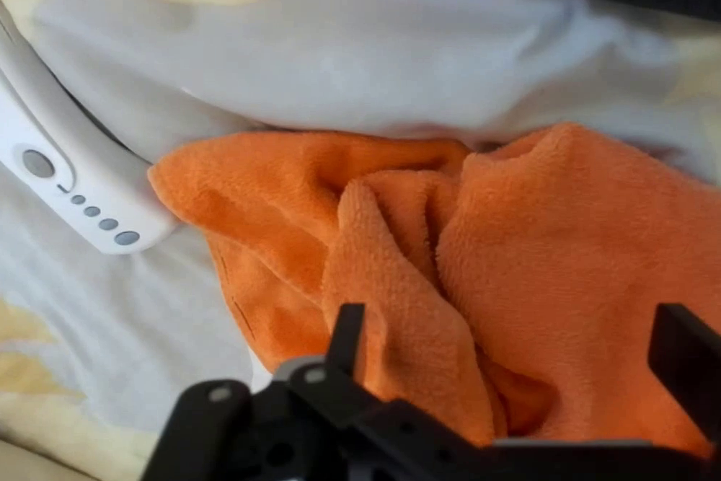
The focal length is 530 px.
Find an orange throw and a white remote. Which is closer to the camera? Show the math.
Orange throw: at (586, 238), depth: about 21.3 cm
White remote: at (46, 130), depth: about 24.1 cm
Compare the depths: 21.3 < 24.1
Closer to the camera: orange throw
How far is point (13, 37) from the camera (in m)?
0.230
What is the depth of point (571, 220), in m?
0.210
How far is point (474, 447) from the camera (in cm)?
8.7
